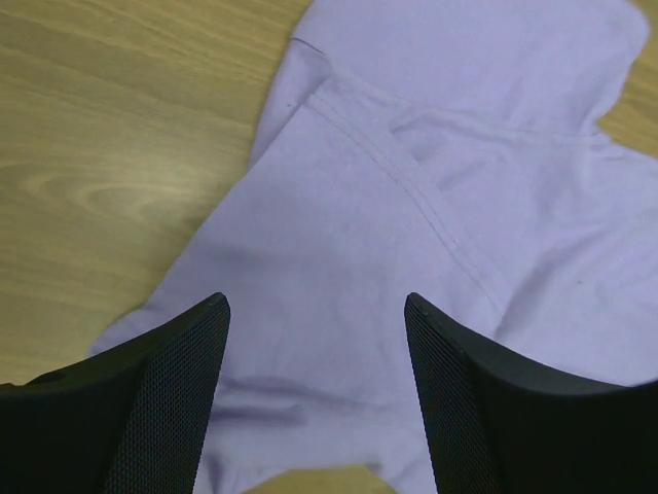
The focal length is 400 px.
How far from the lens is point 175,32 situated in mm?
215

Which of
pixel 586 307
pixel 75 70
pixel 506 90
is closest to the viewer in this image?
pixel 75 70

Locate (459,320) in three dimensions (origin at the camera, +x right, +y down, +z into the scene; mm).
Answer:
(86, 47, 273)

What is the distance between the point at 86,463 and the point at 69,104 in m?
0.202

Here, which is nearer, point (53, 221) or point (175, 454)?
point (175, 454)

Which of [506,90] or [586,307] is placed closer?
[506,90]

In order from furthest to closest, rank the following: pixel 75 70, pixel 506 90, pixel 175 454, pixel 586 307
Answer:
pixel 586 307, pixel 506 90, pixel 75 70, pixel 175 454

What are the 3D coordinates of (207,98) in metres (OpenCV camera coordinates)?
(-0.069, -0.085, 0.222)

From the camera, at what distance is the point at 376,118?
24.7cm

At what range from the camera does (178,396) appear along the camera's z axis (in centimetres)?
10.1

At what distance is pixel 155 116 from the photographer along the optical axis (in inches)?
8.50

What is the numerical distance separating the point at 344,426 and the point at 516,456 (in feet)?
0.705

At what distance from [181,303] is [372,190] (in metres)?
0.131

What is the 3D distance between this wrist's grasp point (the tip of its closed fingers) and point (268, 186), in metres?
0.107

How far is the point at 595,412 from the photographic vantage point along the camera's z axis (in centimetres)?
4.4

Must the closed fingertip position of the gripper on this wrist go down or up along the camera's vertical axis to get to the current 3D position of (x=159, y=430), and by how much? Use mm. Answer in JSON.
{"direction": "down", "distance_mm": 22}

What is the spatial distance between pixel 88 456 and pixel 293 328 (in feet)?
0.595

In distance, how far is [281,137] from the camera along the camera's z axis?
9.19 inches

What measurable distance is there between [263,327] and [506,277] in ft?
0.557

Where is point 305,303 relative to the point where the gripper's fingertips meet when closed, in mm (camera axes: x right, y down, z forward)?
(-9, 12, 96)

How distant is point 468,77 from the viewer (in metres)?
0.261

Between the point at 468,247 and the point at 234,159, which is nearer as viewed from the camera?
the point at 234,159

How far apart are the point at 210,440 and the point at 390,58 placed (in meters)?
0.255

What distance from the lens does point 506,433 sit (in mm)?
63

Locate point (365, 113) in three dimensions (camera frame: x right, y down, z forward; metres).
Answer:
(0.021, -0.084, 0.245)

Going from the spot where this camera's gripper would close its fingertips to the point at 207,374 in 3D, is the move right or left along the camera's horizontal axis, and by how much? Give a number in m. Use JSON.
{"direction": "left", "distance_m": 0.032}

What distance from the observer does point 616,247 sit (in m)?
0.304
